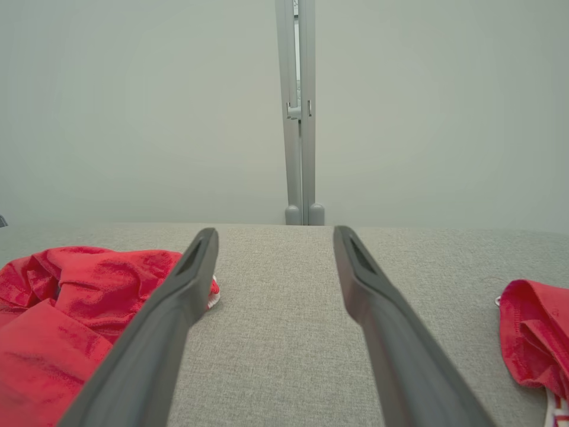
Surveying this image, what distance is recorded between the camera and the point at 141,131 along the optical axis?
693mm

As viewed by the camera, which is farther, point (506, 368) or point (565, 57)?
point (565, 57)

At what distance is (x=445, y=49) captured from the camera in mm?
580

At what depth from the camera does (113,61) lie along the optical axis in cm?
62.7

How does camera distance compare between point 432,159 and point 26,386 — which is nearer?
point 26,386

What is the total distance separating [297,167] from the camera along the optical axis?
70.1 centimetres

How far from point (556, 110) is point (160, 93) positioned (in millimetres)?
839

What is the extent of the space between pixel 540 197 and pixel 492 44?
1.156ft

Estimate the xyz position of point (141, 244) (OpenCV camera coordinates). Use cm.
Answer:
(-20.5, 4.4, 40.3)

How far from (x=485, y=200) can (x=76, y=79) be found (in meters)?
0.996

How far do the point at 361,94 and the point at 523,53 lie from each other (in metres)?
0.304

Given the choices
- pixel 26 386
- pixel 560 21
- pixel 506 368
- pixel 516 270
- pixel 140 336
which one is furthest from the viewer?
pixel 560 21

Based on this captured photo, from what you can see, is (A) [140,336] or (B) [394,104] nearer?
(A) [140,336]

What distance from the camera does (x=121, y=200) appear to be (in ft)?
2.552

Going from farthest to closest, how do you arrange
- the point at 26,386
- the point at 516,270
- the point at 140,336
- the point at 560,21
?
1. the point at 560,21
2. the point at 516,270
3. the point at 26,386
4. the point at 140,336

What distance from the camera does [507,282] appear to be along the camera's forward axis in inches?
12.28

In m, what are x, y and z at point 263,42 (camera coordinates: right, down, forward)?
(-0.044, -0.358, 0.604)

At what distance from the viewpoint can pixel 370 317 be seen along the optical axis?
7.9cm

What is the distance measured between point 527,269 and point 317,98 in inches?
19.00

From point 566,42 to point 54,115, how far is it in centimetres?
112.4

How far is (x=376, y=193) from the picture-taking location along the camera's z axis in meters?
0.711

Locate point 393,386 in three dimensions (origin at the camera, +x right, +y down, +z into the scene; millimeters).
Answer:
(23, 37, 63)

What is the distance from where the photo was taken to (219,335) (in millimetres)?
254
